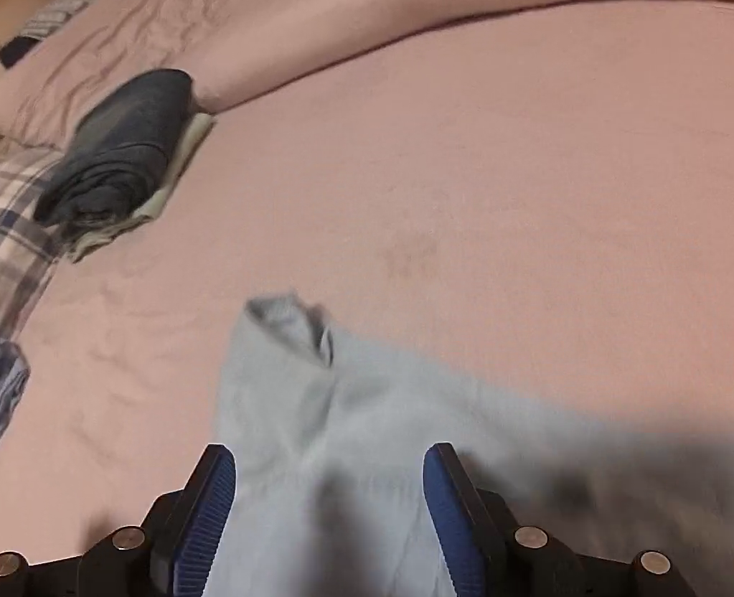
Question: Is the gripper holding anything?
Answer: No, its jaws are open above the light grey-blue garment and don't appear to be gripping anything.

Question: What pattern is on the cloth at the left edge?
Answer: It has a plaid pattern of crossing light and dark stripes.

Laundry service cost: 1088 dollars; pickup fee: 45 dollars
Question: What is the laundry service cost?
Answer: 1088 dollars

Question: Of the spot at (x=14, y=342) and the spot at (x=344, y=273), which is a longer way from the camera? Tell me briefly.
Answer: the spot at (x=14, y=342)

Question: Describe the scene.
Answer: A light grey-blue garment lies spread on a pink sheet, beneath the open jaws of a gripper. To the upper left is a rolled or folded dark blue garment on top of a pale folded cloth, with plaid fabric beside it.

Question: Please tell me the depth of the folded dark blue garment at (x=126, y=141) as seen from the camera. [mm] Tell me briefly.
Answer: It's 432 millimeters away.

Question: What distance separates the point at (x=356, y=493) from the camera, in mm? Tell me briefly.
Answer: Approximately 165 millimeters.

